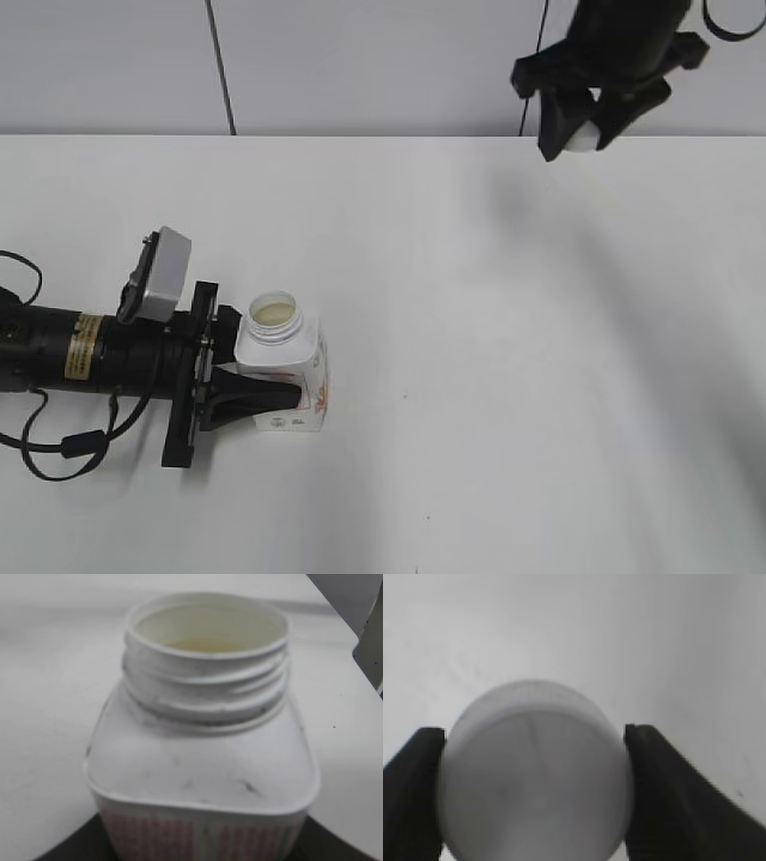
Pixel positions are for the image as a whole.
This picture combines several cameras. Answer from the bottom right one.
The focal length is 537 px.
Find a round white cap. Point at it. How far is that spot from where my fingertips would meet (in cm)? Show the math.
Where the fingertips would meet: at (537, 766), depth ≈ 12.1 cm
Round white cap: at (534, 787), depth ≈ 10.1 cm
Ahead = object depth - fingertip depth = 10.1 - 12.1 = -2.0 cm
Right of the fingertips ≈ 0.0 cm
Down from the fingertips ≈ 0.0 cm
Distance = sqrt(ahead^2 + right^2 + down^2) = sqrt((-2.0)^2 + 0.0^2 + 0.0^2) = 2.0 cm
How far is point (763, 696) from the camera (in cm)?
28.3
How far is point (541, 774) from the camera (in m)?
0.101
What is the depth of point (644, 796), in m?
0.101
